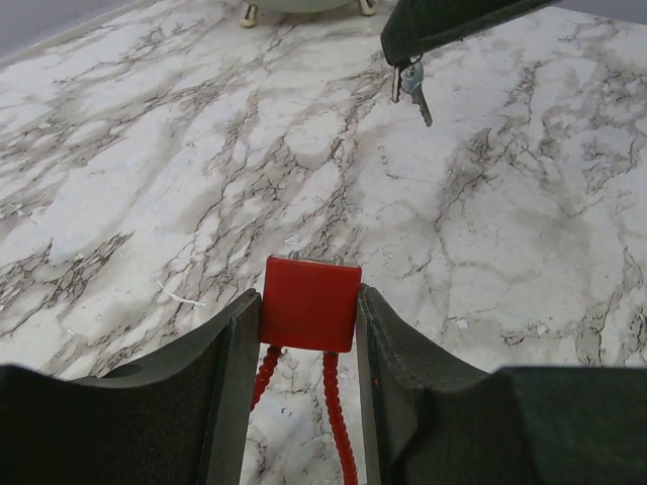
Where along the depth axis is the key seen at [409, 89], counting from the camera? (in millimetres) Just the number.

167

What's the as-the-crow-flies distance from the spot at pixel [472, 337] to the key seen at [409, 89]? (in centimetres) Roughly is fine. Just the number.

14

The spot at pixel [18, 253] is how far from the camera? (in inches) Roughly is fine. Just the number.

11

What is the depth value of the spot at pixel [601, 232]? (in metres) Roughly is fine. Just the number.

0.27

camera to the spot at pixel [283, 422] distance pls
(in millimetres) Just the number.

202

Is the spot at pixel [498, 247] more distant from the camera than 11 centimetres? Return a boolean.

True

